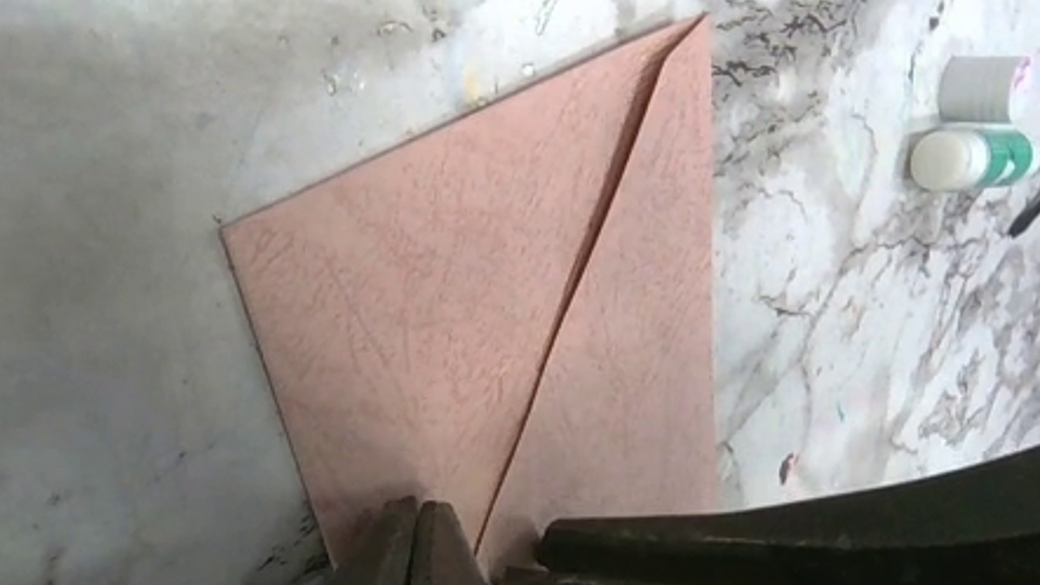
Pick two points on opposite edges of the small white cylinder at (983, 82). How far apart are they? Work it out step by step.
Real span: about 2.0 cm
Opposite edges: (983, 57), (983, 123)
Apparent span = 123 - 57 = 66 px
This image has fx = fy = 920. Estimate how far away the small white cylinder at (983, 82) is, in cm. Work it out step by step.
Distance = focal length * real span / apparent span = 920 * 2.0 / 66 = 27.9 cm
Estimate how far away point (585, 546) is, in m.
0.170
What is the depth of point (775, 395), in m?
0.252
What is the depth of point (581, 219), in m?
0.167
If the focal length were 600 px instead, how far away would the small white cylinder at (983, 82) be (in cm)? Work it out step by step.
Distance = focal length * real span / apparent span = 600 * 2.0 / 66 = 18.2 cm
